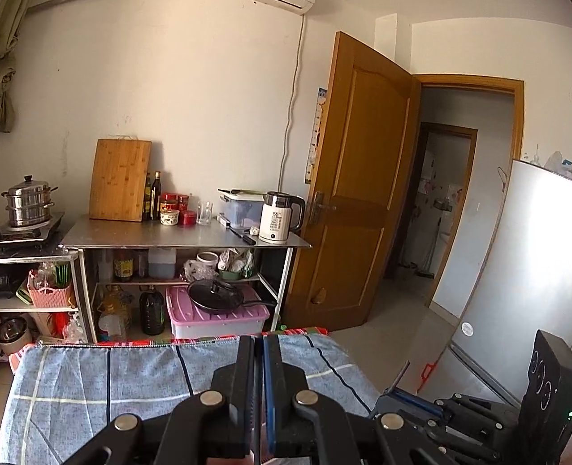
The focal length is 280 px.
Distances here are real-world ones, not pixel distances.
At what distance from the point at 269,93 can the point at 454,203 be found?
3.174m

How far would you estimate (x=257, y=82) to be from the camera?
147.7 centimetres

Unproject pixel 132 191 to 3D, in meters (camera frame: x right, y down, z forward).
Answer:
(-0.785, -0.238, 1.270)

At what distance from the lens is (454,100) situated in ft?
7.782

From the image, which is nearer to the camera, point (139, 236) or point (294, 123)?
point (139, 236)

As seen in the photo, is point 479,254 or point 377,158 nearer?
point 377,158

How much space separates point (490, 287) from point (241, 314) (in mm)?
1166

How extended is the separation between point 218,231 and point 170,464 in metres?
1.387

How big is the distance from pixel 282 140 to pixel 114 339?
5.013 ft

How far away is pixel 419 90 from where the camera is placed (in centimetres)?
159.6

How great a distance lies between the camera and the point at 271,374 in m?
0.085

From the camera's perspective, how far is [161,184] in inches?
55.33

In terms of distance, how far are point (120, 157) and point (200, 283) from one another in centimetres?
81.0

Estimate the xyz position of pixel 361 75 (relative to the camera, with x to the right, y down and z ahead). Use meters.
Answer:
(0.446, -0.914, 1.366)

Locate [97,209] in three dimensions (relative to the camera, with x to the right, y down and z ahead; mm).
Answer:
(-976, -157, 1205)

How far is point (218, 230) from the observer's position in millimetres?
1390

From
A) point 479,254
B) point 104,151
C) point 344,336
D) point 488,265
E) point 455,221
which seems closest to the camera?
point 488,265

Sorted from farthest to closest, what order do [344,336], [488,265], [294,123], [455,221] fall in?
1. [455,221]
2. [344,336]
3. [294,123]
4. [488,265]

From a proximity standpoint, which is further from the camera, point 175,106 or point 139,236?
point 175,106

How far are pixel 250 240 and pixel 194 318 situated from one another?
47.3 centimetres

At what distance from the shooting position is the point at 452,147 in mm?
2824

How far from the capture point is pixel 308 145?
5.789 feet

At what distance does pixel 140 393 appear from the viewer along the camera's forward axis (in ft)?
1.267
